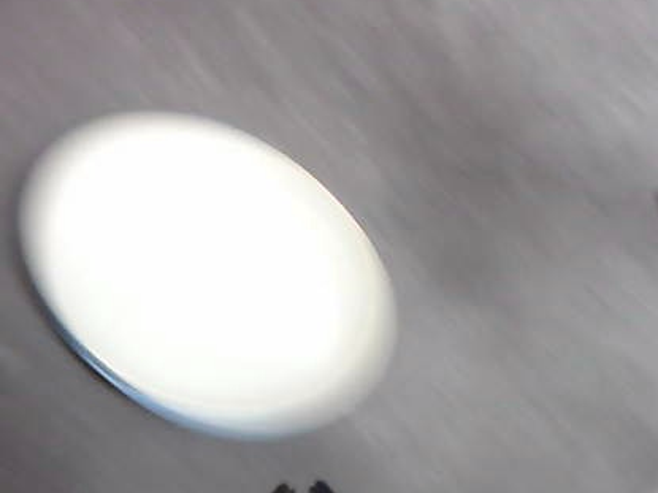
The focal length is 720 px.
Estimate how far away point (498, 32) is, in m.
0.697
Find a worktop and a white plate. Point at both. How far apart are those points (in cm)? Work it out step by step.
Worktop: at (546, 268), depth ≈ 56.2 cm
White plate: at (205, 268), depth ≈ 44.3 cm
Difference in the image plane ≈ 25.0 cm
Depth difference = 56.2 - 44.3 = 11.9 cm
Total distance = √(difference in the image plane² + depth difference²) = √(25.0² + 11.9²) = 27.7 cm
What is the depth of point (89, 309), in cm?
40.0
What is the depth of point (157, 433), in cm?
38.8
